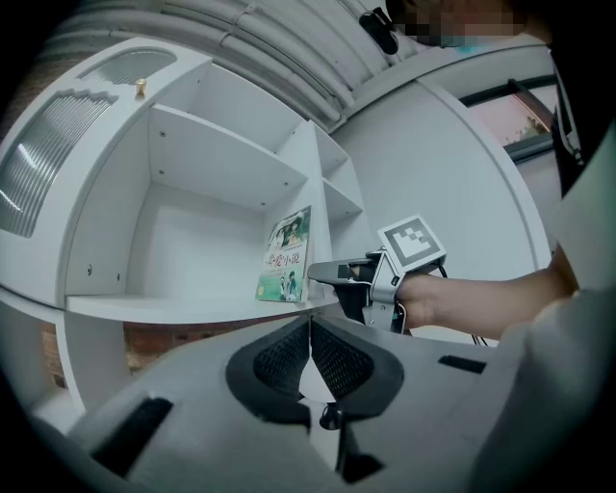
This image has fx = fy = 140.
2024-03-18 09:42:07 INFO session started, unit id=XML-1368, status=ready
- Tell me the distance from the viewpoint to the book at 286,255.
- around 31.8cm
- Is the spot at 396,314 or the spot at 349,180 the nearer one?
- the spot at 396,314
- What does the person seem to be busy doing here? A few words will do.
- Placing or handling something on a shelf
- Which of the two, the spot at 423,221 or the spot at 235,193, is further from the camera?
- the spot at 235,193
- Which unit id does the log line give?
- The log line gives the unit id as XML-1368.
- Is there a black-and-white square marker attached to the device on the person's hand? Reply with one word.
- Yes
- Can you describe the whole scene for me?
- A wide-angle view looks up at a white shelving cabinet with a ribbed-glass door on the left and a colourful book standing on one of its shelves. A person's arm reaches in from the right, wearing a gripper-like device with a black-and-white marker. Dark gripper jaws are visible at the bottom, and white pipes run along the ceiling.
